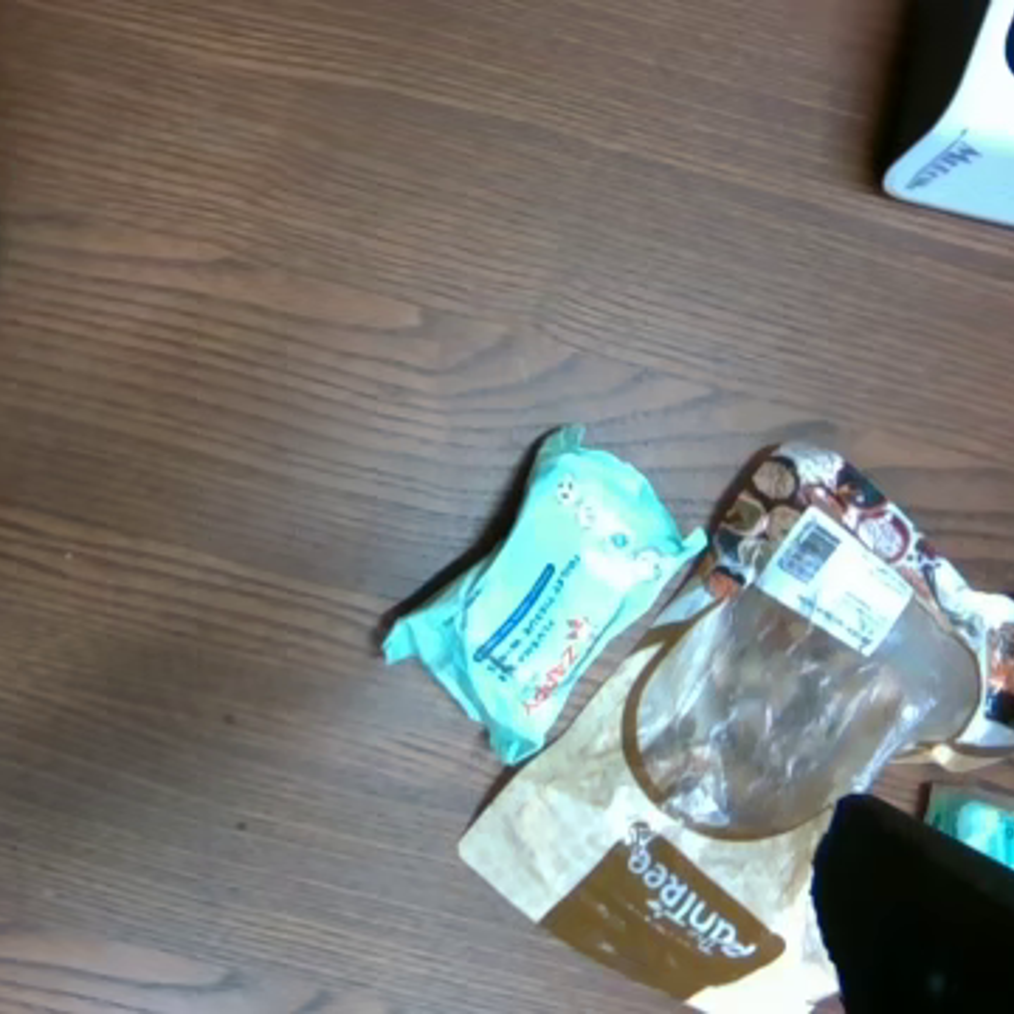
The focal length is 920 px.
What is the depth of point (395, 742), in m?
0.381
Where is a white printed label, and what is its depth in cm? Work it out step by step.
Pixel: (823, 576)
Edges: (811, 622), (863, 548)
Size in pixels = sqrt((863 - 811)**2 + (622 - 548)**2) = 90 px
Actual size ~ 3.6 cm
Depth = focal length * actual size / size in pixels = 920 * 3.6 / 90 = 36.8 cm
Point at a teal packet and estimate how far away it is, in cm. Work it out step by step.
Pixel: (511, 629)
Edges: (456, 700), (639, 475)
Size in pixels = sqrt((639 - 456)**2 + (700 - 475)**2) = 290 px
Actual size ~ 11.6 cm
Depth = focal length * actual size / size in pixels = 920 * 11.6 / 290 = 36.8 cm
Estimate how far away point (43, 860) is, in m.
0.372
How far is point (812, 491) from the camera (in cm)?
36.9
